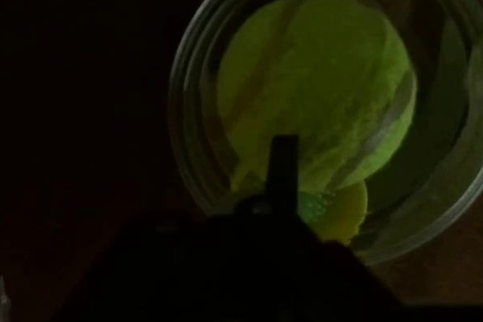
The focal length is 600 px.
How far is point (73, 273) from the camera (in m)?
0.282
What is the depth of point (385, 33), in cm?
16.9
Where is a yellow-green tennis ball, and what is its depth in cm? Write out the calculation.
Location: (317, 81)
Edge pixels: (217, 91), (415, 91)
Span in pixels = 415 - 217 = 198 px
Physical span ≈ 5.7 cm
Depth = focal length · physical span / span in pixels = 600 · 5.7 / 198 = 17.3 cm
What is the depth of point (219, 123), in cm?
16.9
